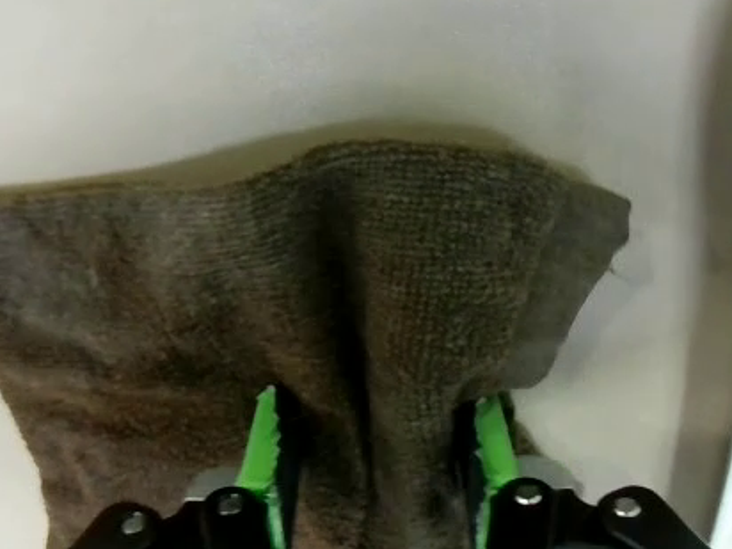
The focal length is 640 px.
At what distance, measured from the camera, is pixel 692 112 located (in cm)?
13.0

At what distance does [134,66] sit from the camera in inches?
4.94

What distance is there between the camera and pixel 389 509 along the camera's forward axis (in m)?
0.143

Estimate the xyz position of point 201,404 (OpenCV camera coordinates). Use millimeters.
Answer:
(-37, 30, 143)

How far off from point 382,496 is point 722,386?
10.0cm

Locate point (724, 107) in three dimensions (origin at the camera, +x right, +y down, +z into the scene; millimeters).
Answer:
(82, -37, 129)

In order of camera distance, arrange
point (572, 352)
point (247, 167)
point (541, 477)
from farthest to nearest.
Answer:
1. point (572, 352)
2. point (247, 167)
3. point (541, 477)

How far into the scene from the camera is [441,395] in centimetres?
12.5

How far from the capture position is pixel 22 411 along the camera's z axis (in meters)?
0.156

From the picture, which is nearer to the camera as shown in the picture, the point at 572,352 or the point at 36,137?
the point at 36,137

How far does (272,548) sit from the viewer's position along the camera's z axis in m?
0.096

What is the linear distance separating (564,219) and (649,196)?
2.9 cm

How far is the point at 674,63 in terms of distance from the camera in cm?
12.6

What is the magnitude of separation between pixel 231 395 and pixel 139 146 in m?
0.059

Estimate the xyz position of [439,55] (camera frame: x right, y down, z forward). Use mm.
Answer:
(15, -44, 126)

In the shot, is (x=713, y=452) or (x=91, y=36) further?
(x=713, y=452)

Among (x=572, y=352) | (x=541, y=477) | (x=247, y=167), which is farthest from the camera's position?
(x=572, y=352)

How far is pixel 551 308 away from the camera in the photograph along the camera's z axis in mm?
135

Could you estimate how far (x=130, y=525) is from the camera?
9.6cm

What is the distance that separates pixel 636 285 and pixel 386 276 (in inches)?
2.74

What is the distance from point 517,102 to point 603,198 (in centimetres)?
2.8

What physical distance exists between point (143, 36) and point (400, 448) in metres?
0.101

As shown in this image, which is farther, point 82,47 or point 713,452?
point 713,452
